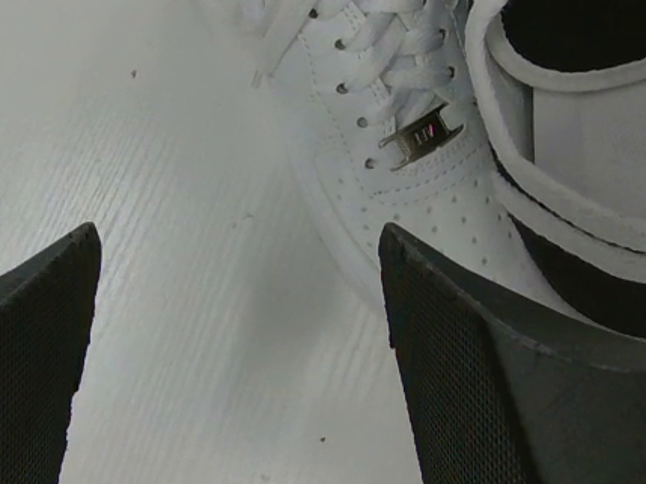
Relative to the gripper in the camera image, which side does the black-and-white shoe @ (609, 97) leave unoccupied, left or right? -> left
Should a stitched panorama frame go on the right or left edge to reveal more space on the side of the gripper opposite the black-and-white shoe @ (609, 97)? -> left
